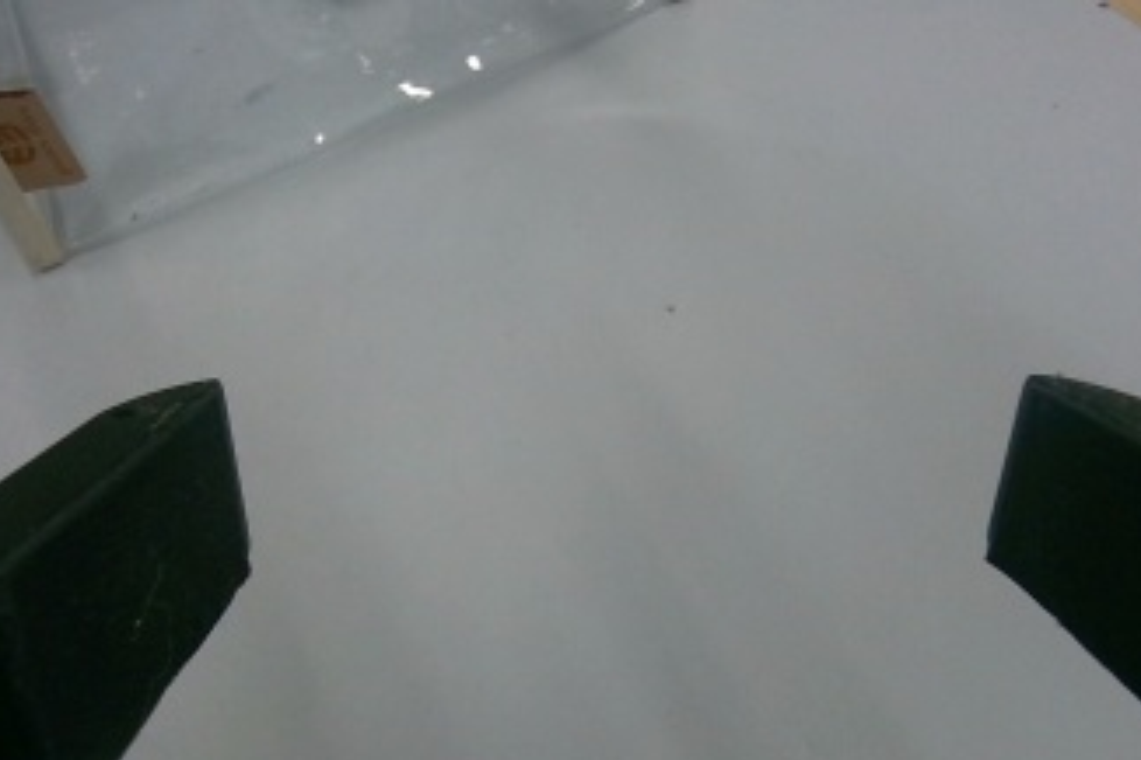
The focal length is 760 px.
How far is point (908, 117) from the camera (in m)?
0.253
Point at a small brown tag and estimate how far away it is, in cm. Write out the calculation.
Location: (15, 117)
Opposite edges: (2, 152), (49, 121)
Size in the image = sqrt((49 - 2)^2 + (152 - 121)^2) = 56 px
Real size ≈ 1.6 cm
Distance from the camera = focal length * real size / size in the image = 760 * 1.6 / 56 = 21.7 cm
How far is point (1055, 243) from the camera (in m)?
0.230
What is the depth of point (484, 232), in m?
0.243
